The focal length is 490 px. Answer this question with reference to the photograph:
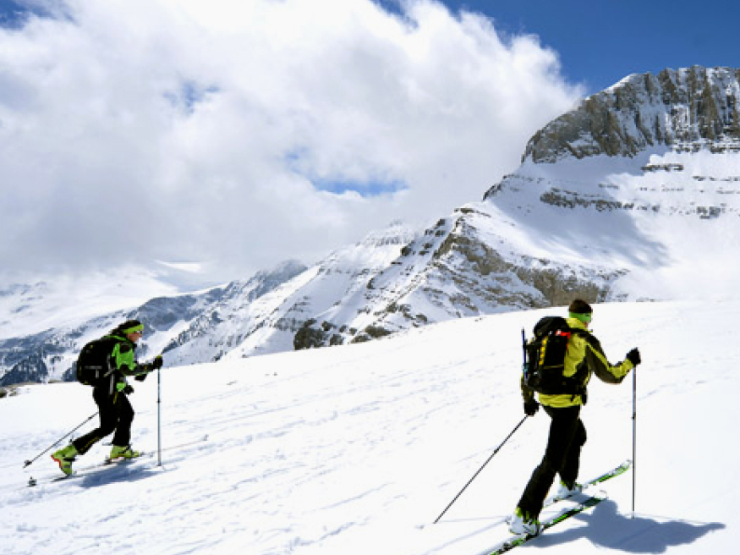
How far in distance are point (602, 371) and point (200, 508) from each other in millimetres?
5641

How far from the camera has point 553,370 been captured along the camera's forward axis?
5186mm

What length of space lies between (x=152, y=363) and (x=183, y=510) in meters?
3.72

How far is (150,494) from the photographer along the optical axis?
7.68 meters

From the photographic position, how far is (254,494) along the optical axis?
23.9 ft

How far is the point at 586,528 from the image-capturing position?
5.07 meters

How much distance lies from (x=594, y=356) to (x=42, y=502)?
8155 millimetres

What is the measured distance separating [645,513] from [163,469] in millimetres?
7592

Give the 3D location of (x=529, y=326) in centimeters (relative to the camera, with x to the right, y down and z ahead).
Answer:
(720, 226, 2129)

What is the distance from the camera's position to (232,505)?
6.98 m

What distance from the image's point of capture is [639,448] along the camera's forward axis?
689cm

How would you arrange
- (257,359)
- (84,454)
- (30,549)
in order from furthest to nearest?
(257,359) > (84,454) > (30,549)

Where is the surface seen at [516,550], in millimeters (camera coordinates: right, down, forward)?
(1505, 2796, 4863)

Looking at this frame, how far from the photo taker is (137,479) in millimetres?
8508

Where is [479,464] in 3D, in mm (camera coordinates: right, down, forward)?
(1709, 2894, 7375)

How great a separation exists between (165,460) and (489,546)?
6678 millimetres

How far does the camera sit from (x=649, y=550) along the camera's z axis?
14.7 ft

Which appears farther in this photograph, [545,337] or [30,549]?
[30,549]

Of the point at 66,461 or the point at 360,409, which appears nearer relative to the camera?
the point at 66,461

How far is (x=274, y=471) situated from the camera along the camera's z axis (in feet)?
26.9

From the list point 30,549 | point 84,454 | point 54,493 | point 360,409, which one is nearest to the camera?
point 30,549

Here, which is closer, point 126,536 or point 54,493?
point 126,536

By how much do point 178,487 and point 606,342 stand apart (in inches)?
606
